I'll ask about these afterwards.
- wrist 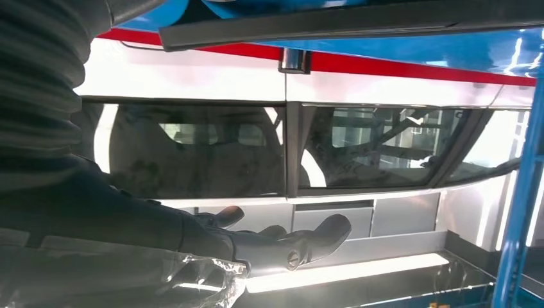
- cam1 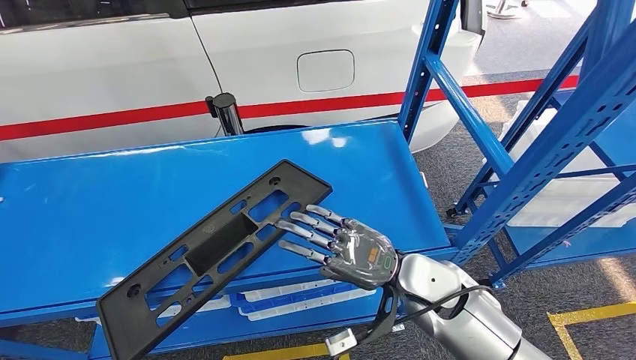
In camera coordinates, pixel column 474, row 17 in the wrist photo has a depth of 16.0 centimetres.
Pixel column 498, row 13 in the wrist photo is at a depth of 15.7 centimetres.
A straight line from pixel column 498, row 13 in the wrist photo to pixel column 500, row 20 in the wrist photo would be 0.4 centimetres long.
